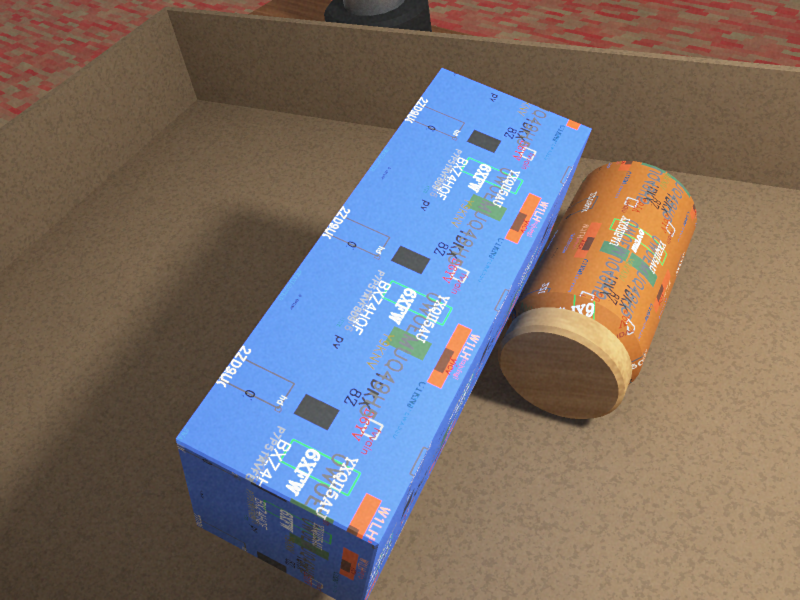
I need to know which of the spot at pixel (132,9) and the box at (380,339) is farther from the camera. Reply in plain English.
The more distant is the spot at pixel (132,9).
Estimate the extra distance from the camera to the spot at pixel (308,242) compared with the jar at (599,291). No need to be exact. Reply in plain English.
Approximately 0.15 m.
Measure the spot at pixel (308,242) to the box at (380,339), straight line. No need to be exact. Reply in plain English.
Roughly 0.24 m.
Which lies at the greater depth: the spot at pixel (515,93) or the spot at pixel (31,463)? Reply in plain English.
The farther one is the spot at pixel (515,93).
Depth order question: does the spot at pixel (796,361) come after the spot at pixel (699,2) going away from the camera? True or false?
false
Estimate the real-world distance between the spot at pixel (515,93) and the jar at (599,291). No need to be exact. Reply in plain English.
About 0.20 m, straight-line.
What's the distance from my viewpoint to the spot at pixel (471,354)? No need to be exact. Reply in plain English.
0.28 m from the camera.
